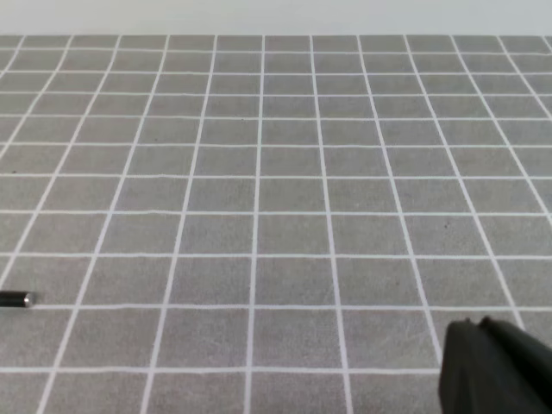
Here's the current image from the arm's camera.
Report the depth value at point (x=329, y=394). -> 0.246 m
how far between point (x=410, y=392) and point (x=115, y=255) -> 0.179 m
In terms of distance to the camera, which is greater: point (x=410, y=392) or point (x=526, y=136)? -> Point (x=526, y=136)
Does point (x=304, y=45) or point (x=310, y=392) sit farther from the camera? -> Point (x=304, y=45)
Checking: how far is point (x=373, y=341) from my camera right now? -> 0.268 m
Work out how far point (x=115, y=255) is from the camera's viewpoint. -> 0.310 m
